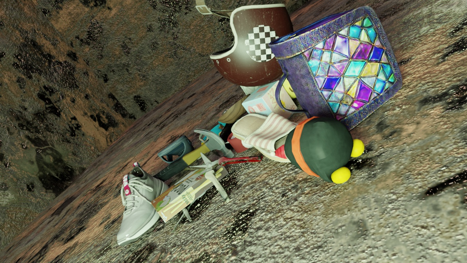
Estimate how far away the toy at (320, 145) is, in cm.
54.6
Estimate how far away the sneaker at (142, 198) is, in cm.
88.7
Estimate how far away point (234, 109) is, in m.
0.933
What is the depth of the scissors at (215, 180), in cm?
76.7
